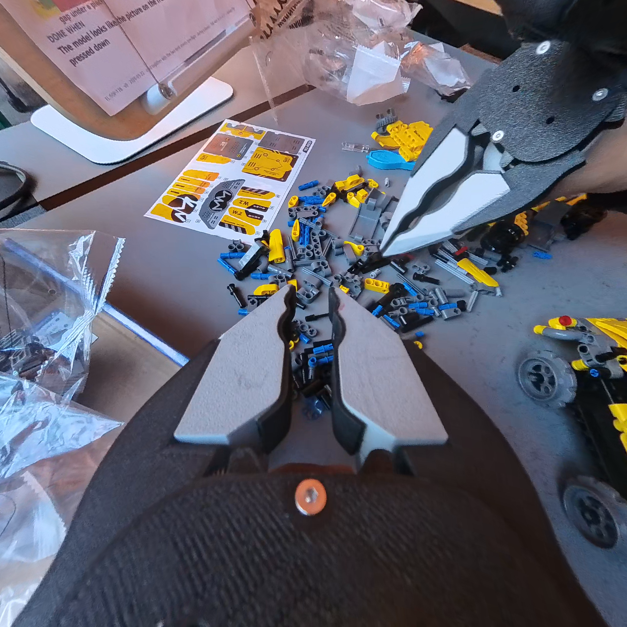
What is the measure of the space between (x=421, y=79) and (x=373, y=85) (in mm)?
149

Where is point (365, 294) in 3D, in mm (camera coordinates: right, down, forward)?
(47, -18, 240)

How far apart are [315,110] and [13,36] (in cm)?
30.2

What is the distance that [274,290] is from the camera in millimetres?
231

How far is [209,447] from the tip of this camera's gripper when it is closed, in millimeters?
104

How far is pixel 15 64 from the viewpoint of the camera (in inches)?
6.99

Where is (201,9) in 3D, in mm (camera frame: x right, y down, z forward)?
(-118, -322, 278)

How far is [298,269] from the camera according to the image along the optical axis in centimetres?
25.0

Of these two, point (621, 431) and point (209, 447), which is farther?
point (621, 431)

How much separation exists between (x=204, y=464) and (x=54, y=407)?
0.459 ft

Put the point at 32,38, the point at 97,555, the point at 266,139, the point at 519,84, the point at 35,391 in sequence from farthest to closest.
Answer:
1. the point at 266,139
2. the point at 32,38
3. the point at 519,84
4. the point at 35,391
5. the point at 97,555

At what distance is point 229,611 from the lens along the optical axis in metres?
0.04

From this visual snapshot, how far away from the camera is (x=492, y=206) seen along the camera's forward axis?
0.18m

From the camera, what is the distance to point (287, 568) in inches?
1.64

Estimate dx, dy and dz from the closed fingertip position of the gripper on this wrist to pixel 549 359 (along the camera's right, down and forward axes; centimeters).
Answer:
(16.6, 4.7, 3.2)

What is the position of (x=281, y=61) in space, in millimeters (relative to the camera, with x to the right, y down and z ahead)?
(-43, -332, 347)

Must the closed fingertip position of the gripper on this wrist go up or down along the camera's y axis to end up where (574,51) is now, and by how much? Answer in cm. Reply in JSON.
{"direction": "up", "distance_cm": 12.6}

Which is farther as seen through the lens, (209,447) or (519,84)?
(519,84)

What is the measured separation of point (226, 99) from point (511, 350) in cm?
46.7

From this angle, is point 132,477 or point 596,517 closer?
point 132,477

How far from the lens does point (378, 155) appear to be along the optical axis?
1.050 ft

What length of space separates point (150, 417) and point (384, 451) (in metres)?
0.06

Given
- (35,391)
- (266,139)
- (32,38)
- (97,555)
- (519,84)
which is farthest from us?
(266,139)

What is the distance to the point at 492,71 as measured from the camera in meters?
0.17

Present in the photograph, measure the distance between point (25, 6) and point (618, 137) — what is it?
38.8 centimetres

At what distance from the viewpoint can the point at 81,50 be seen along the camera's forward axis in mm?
201

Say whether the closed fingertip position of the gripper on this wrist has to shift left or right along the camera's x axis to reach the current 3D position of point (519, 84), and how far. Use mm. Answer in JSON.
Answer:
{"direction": "right", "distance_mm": 125}
